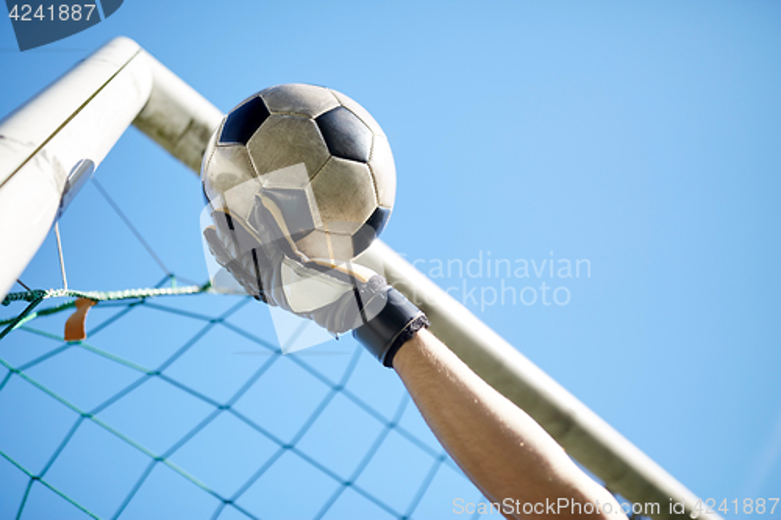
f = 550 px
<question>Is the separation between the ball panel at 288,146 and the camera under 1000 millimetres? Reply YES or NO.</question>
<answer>YES</answer>
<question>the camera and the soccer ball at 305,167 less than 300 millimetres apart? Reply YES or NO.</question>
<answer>NO</answer>
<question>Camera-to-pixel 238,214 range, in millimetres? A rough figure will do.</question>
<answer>approx. 623 millimetres</answer>
